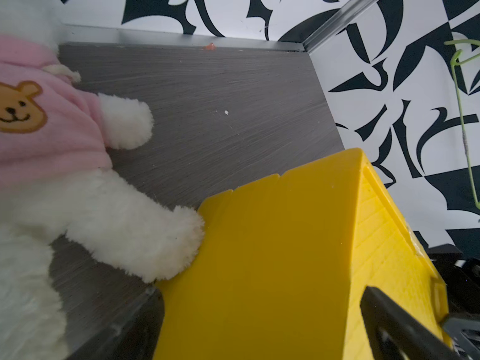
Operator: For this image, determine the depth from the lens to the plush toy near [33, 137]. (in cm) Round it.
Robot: about 14 centimeters
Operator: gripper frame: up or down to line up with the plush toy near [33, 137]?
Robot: up
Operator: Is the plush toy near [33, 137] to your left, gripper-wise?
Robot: yes
